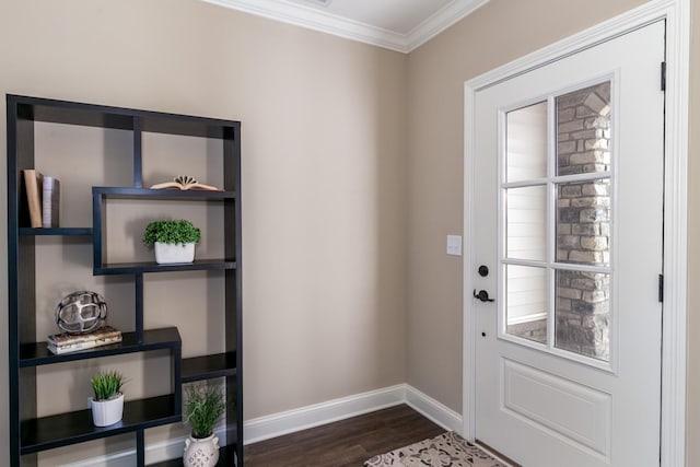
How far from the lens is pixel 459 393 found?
7.93 ft

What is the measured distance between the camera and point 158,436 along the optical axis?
2.12 meters

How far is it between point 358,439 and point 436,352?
73 centimetres

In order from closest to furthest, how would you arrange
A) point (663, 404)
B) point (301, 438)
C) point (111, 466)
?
point (663, 404), point (111, 466), point (301, 438)

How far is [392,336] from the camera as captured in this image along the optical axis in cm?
287

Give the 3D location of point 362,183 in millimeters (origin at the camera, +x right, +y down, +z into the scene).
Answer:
(87, -348, 2725)

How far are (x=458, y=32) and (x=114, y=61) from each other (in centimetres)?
194

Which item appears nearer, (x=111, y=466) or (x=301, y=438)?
(x=111, y=466)

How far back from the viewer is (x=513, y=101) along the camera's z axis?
2059 mm

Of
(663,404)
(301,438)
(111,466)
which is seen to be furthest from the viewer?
(301,438)

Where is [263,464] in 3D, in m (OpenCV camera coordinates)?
(-0.47, 1.26, 2.14)

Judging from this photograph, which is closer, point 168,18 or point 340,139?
point 168,18

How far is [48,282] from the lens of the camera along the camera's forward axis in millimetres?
1886

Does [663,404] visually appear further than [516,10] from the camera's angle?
No

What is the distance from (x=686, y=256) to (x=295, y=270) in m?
1.90

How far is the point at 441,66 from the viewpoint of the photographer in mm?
2549

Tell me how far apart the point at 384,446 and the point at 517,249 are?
1.38 metres

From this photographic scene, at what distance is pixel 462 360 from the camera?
2.40 metres

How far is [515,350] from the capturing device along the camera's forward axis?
2.07m

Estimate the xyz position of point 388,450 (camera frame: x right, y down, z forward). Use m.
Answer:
(0.22, 1.25, 2.28)

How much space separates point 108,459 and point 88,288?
2.93 ft

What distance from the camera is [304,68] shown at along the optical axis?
8.20 ft

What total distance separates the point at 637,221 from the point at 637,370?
23.3 inches
